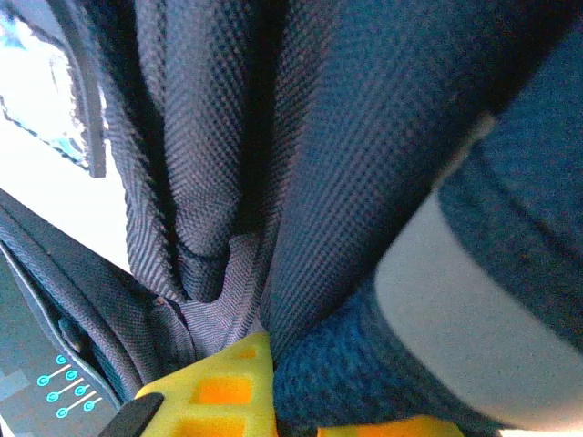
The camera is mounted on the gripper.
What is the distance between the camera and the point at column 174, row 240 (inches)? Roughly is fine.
Approximately 3 in.
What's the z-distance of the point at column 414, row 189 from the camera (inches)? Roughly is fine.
It's roughly 2 in from the lens.
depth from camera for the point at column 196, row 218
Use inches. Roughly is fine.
I'd estimate 3 in.
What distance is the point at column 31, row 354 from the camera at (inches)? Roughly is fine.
Around 25 in.
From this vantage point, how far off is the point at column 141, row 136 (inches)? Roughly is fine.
The point at column 141, row 136 sits about 3 in away.
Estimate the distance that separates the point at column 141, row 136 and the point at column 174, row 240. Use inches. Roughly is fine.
About 1 in, straight-line.
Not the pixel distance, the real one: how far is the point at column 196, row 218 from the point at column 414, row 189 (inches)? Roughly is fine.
It comes to 2 in.
